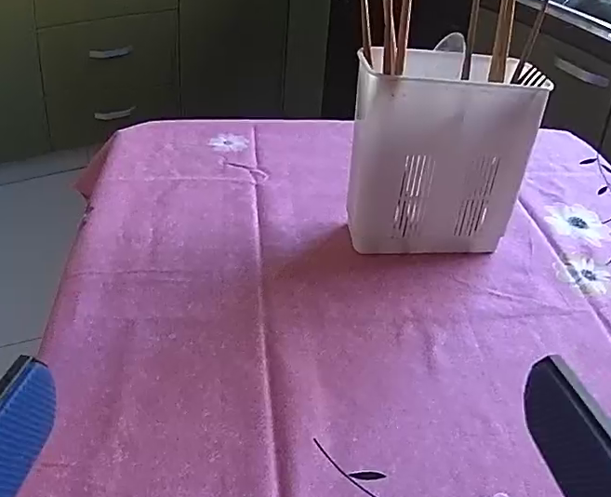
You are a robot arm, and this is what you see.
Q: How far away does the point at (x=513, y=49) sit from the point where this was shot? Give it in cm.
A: Around 106.7 centimetres.
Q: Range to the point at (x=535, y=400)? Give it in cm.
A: Around 10.7 centimetres.
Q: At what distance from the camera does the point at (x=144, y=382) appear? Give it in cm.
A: Around 35.1 centimetres.
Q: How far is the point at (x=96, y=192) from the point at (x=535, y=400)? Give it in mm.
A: Around 485 millimetres.
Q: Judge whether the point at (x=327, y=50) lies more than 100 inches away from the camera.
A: No.
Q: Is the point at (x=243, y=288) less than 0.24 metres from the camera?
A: No.
